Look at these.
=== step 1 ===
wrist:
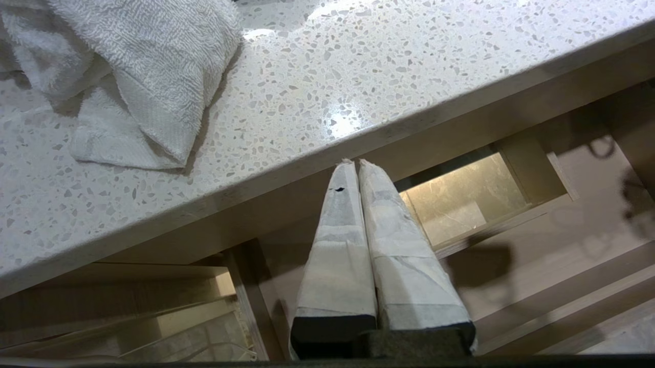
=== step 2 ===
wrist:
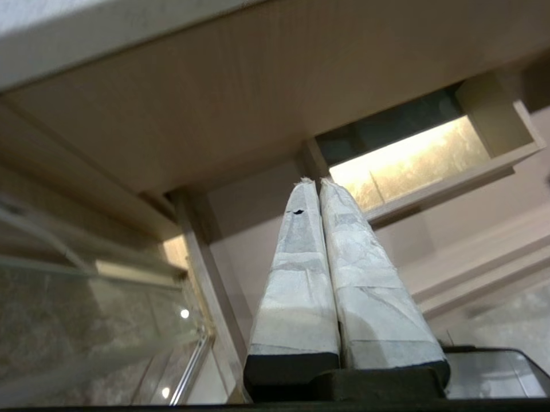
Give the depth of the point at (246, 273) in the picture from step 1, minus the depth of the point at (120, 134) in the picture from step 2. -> 26 centimetres.
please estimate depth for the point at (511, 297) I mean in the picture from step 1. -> About 72 centimetres.
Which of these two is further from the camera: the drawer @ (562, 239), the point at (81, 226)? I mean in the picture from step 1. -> The drawer @ (562, 239).
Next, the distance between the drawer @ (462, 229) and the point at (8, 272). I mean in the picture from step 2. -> About 76 centimetres.
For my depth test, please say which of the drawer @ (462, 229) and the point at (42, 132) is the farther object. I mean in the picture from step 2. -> The drawer @ (462, 229).
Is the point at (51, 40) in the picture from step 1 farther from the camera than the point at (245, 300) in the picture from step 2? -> No.
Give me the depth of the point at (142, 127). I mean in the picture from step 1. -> About 16 centimetres.
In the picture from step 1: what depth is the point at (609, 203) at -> About 75 centimetres.
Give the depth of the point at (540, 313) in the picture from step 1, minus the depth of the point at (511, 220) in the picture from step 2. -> -14 centimetres.
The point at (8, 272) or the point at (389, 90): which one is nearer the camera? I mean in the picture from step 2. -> The point at (8, 272).
